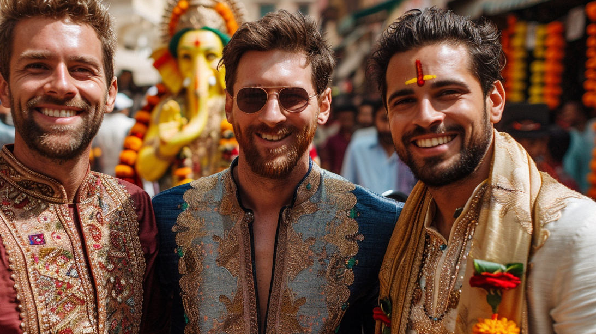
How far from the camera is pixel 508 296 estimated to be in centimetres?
163

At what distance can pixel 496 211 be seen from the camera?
5.75 feet

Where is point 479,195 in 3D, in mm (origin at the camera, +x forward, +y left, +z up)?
(1876, -599, -94)

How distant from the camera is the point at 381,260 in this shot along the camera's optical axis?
87.1 inches

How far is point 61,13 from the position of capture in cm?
191

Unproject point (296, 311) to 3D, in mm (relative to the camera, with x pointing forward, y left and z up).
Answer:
(2076, 7, -538)

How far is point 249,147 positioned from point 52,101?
730 mm

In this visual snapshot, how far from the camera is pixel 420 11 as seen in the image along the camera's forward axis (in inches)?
80.3

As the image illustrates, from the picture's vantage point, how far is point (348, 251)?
7.12 feet

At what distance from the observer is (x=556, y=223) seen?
1646 mm

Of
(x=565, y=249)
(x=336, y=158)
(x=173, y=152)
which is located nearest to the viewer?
(x=565, y=249)

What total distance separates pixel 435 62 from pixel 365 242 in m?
0.73

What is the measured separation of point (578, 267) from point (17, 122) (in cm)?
178

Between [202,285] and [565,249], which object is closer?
[565,249]

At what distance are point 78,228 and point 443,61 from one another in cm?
139

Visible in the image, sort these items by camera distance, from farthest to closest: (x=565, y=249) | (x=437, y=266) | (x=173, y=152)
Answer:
(x=173, y=152), (x=437, y=266), (x=565, y=249)

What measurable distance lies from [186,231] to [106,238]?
0.35 m

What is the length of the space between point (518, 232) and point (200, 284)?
3.78 ft

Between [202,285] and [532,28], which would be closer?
[202,285]

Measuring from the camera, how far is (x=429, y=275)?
1906mm

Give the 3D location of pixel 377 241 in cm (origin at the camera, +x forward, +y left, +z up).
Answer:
(222, -31, -29)

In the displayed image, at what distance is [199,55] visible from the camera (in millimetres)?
3991

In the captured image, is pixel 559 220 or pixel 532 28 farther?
pixel 532 28
